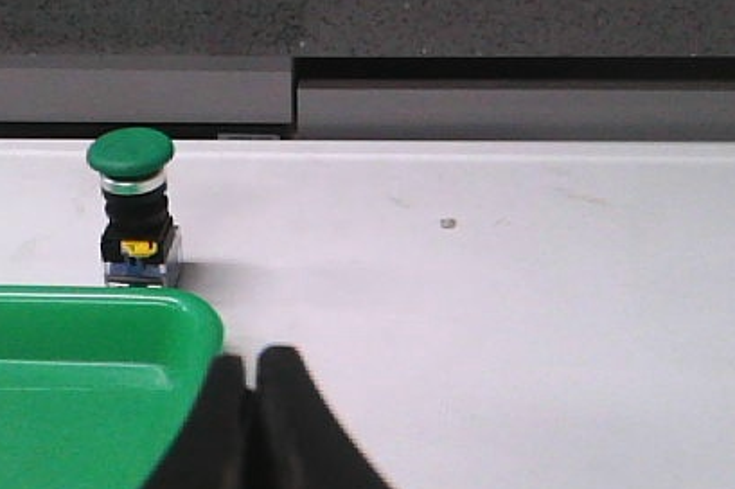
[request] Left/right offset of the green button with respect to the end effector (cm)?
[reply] 5.7 centimetres left, approximately.
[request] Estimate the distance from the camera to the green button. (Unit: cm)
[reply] I'd estimate 38.2 centimetres.
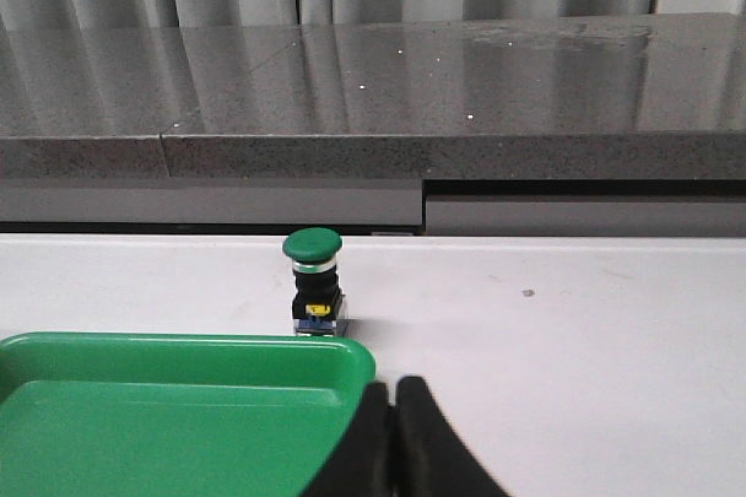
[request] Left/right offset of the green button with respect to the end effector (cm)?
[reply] 5.4 centimetres left, approximately.
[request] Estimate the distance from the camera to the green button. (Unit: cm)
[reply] I'd estimate 38.3 centimetres.
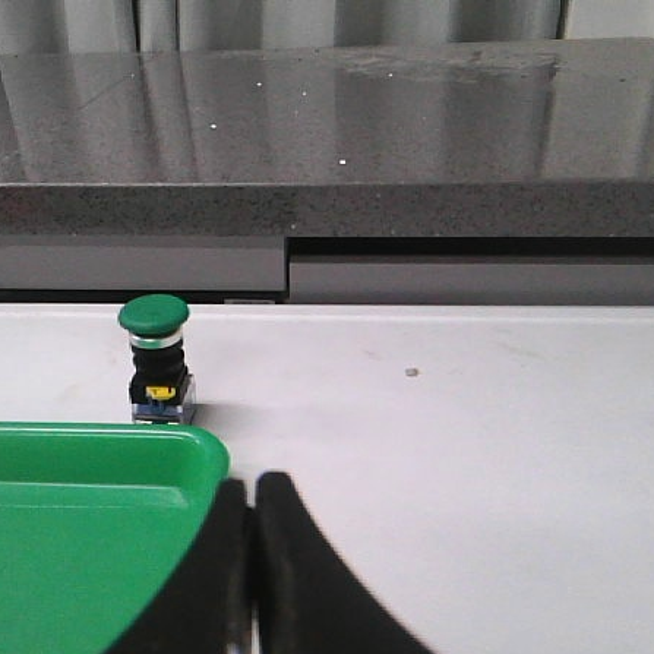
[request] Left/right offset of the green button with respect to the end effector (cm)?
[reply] 5.5 centimetres left, approximately.
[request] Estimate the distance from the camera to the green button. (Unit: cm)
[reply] I'd estimate 38.2 centimetres.
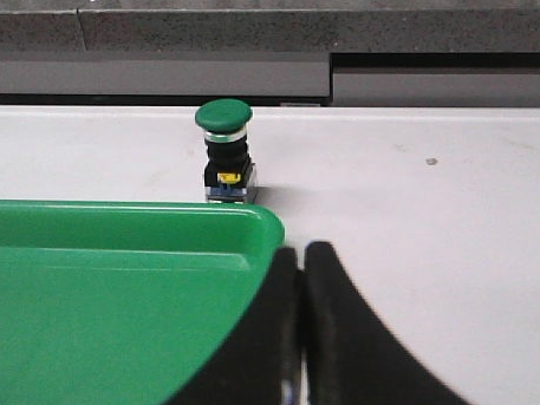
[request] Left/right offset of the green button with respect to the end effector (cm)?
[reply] 5.4 centimetres left, approximately.
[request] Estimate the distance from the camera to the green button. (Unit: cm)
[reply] I'd estimate 38.4 centimetres.
